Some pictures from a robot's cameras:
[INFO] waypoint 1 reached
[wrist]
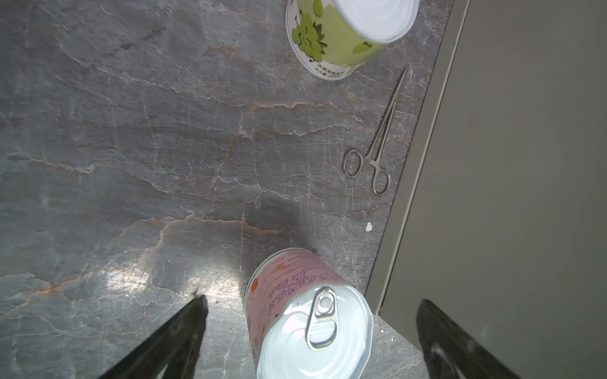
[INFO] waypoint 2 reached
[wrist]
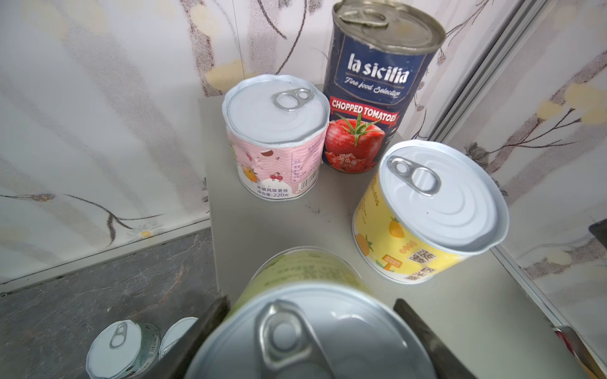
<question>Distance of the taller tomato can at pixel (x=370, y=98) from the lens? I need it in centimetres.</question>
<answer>14.5</answer>
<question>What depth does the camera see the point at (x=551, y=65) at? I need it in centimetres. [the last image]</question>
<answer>45.4</answer>
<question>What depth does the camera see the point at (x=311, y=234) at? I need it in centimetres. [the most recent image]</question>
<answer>16.7</answer>
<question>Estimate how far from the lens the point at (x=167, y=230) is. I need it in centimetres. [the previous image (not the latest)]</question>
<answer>14.1</answer>
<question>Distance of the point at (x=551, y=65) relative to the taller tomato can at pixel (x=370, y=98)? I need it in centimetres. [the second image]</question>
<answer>59.7</answer>
